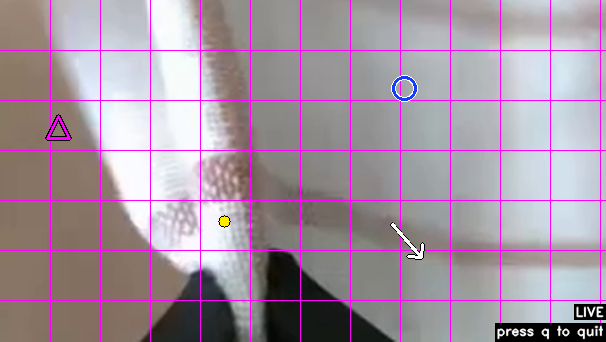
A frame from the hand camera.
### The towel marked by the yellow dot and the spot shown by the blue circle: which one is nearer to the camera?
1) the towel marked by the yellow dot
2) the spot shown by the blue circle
1)

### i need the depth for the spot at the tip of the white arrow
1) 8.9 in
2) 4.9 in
1)

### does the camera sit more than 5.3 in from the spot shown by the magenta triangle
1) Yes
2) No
1)

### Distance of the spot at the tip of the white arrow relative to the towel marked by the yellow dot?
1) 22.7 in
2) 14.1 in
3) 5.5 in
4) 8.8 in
3)

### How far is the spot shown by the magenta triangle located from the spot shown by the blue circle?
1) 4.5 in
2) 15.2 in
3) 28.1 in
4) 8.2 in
1)

